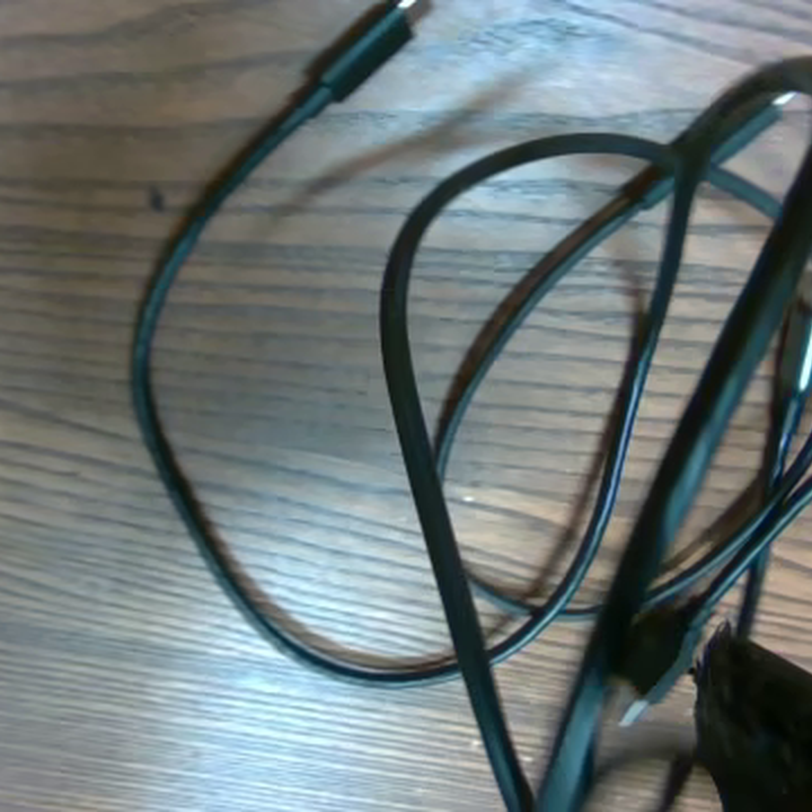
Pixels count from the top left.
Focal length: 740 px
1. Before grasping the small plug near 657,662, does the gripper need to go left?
No
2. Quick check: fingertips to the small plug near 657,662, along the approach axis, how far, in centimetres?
About 10.2 centimeters
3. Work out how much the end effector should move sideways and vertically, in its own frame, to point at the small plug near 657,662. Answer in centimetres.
Right by 9.8 centimeters, then down by 10.3 centimeters
